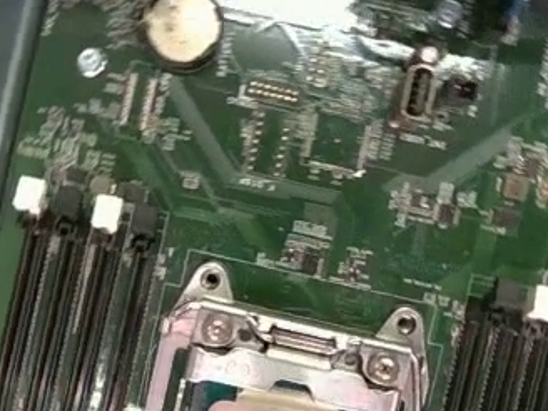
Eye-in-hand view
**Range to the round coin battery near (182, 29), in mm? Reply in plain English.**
In this image, the depth of the round coin battery near (182, 29) is roughly 181 mm.

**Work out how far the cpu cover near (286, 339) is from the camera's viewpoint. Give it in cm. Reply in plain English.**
In this image, the depth of the cpu cover near (286, 339) is roughly 18.0 cm.

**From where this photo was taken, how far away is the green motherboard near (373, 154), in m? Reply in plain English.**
Seen from the camera, the green motherboard near (373, 154) lies at a depth of 0.189 m.

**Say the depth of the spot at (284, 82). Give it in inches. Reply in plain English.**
From where the picture was taken, the spot at (284, 82) is about 7.4 in away.

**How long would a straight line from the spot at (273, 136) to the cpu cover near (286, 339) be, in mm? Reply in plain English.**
distance from the spot at (273, 136) to the cpu cover near (286, 339) is roughly 57 mm

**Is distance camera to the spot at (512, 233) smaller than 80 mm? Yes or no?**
No.

